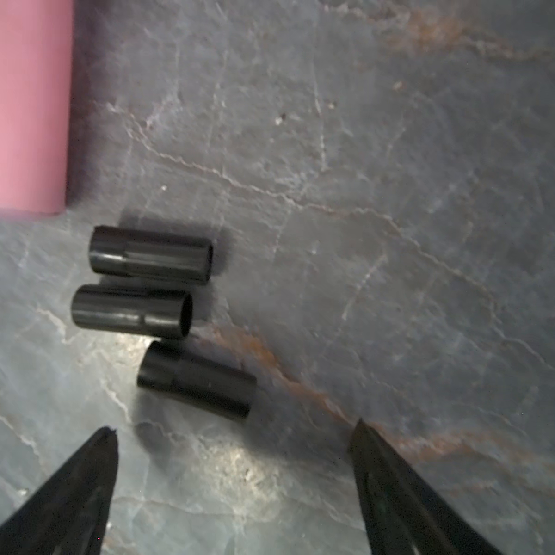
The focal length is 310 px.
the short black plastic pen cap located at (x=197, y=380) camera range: 3.5 in
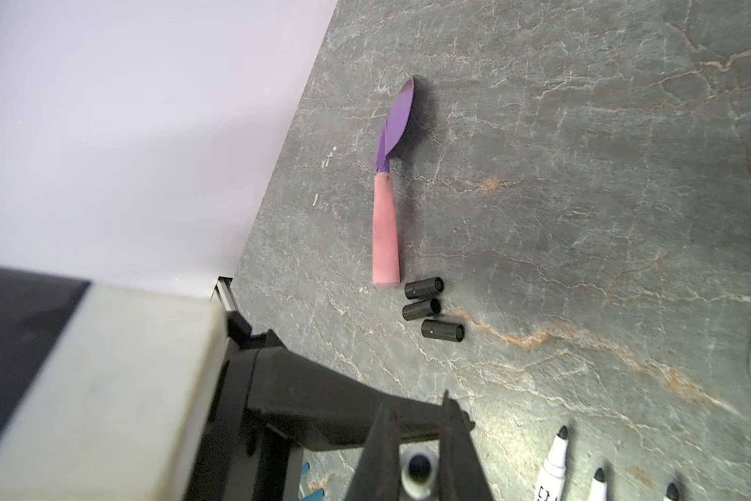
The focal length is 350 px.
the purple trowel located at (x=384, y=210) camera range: 12.9 in
